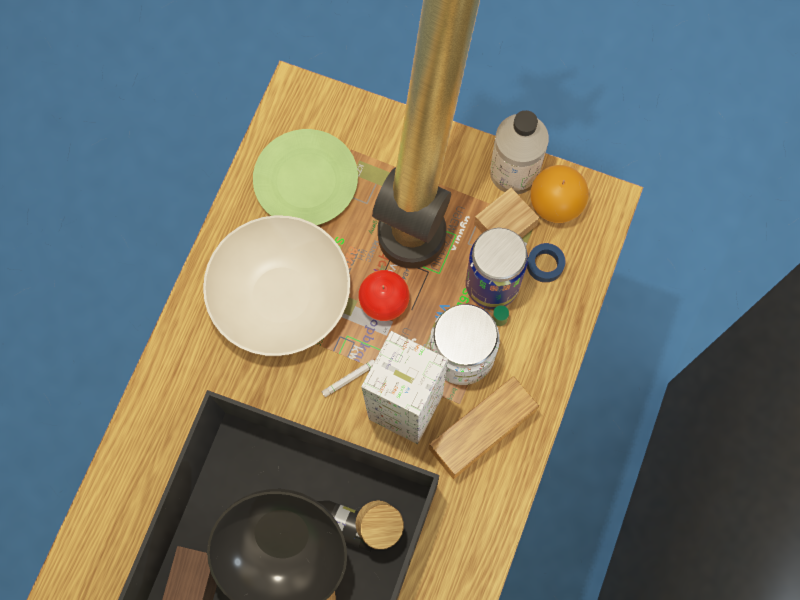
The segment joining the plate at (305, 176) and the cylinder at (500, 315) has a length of 0.34 m.
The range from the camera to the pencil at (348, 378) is 1.41 m.
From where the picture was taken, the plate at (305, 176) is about 1.50 m away.
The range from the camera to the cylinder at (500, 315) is 1.41 m.
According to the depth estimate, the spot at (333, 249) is 1.43 m from the camera.
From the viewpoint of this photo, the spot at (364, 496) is 1.38 m away.
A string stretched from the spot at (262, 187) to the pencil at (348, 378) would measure 0.30 m.
